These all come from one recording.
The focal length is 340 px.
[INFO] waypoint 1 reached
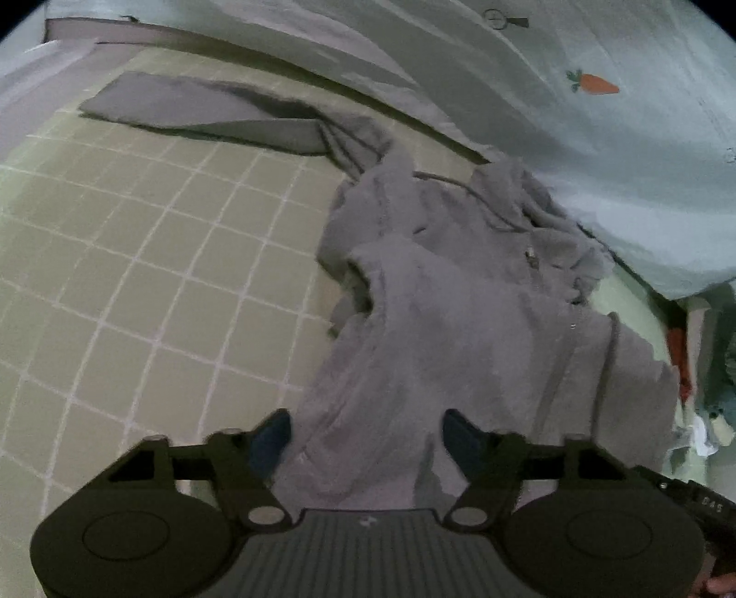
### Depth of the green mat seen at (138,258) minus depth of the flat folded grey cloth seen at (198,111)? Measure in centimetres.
-8.2

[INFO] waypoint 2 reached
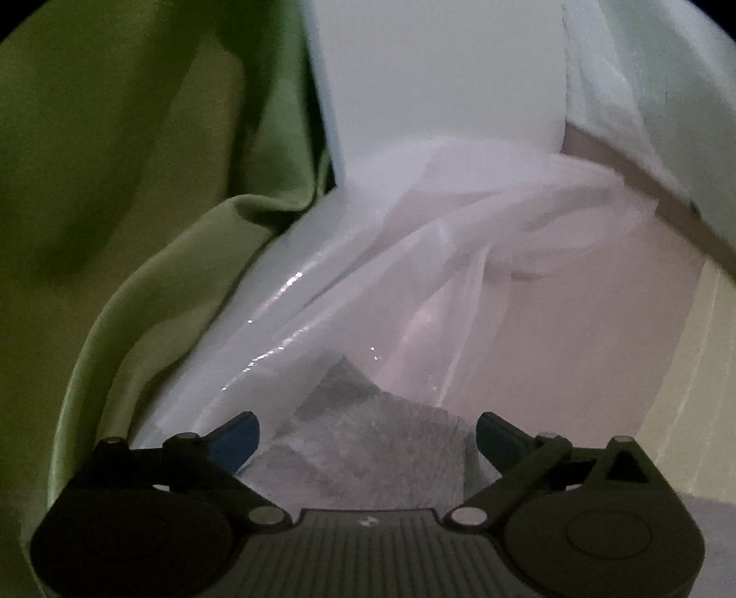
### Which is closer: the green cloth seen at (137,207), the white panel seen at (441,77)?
green cloth

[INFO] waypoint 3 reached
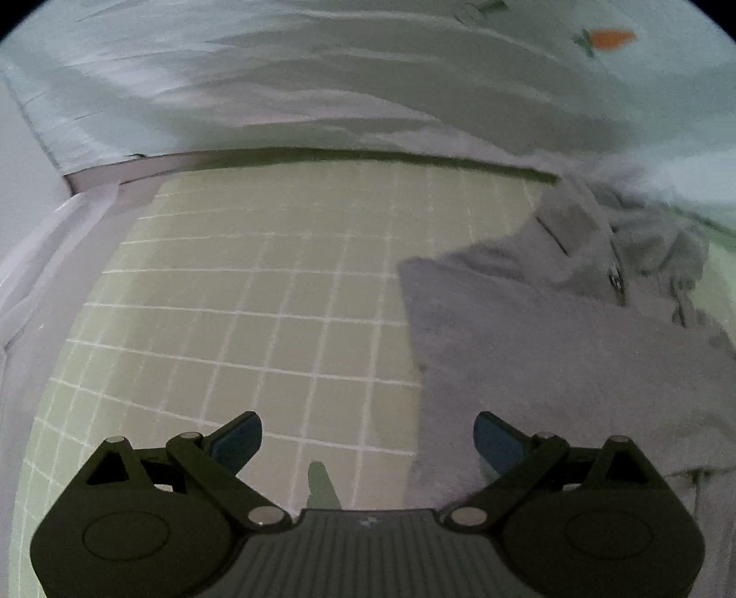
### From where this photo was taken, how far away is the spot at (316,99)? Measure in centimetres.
32.6

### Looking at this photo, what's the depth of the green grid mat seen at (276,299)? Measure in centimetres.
27.1

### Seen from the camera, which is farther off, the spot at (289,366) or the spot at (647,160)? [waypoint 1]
spot at (647,160)

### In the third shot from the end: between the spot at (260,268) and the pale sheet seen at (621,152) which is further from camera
pale sheet seen at (621,152)

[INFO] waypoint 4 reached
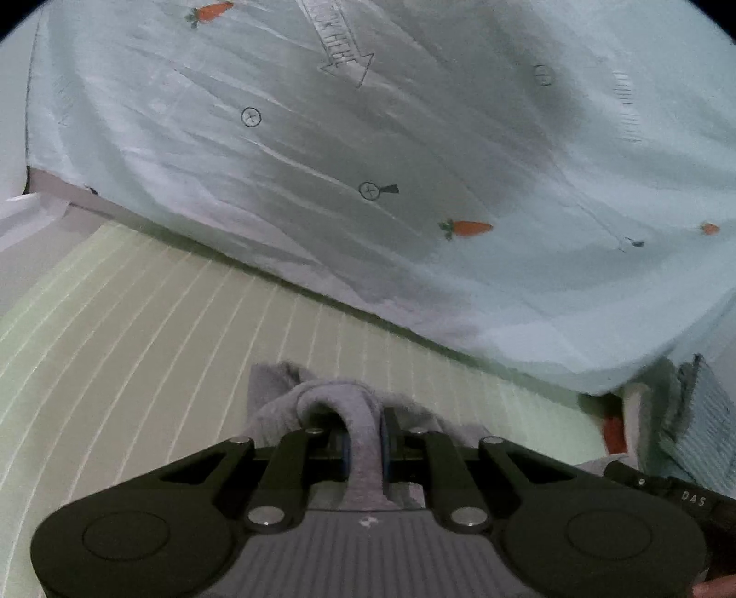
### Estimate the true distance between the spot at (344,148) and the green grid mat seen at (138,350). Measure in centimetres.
34.4

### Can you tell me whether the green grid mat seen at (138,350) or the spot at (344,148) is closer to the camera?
green grid mat seen at (138,350)

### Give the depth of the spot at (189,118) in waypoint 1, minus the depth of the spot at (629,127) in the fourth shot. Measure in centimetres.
-6.8

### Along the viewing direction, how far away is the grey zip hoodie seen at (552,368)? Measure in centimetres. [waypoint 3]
21.5

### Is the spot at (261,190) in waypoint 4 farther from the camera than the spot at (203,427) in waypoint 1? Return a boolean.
true

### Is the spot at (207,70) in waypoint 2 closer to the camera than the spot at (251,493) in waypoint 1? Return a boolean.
false

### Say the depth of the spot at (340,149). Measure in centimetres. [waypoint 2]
20.3

